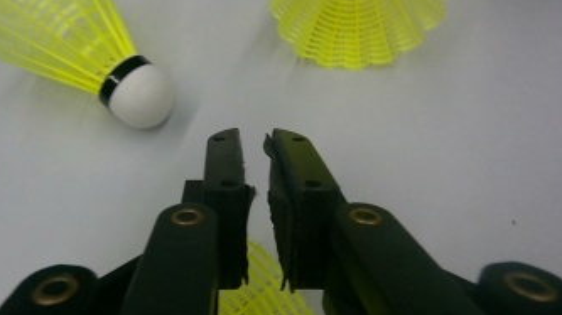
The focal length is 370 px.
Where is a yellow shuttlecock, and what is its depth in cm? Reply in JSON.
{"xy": [356, 17], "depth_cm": 16.6}
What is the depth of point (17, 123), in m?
0.18
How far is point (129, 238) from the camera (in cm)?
14.7
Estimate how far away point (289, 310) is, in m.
0.13
